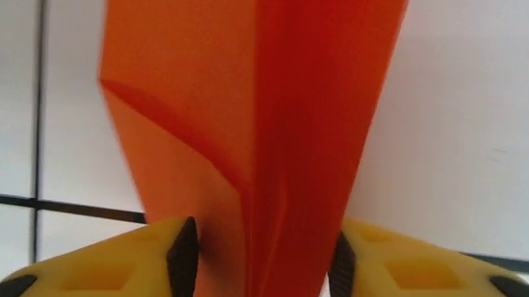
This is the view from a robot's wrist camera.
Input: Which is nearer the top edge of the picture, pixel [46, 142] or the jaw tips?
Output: pixel [46, 142]
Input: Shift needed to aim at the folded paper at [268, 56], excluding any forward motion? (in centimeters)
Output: 0.2 cm right, then 3.1 cm up
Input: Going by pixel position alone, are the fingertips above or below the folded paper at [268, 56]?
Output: below
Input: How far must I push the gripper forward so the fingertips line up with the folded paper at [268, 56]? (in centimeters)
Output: 4.2 cm
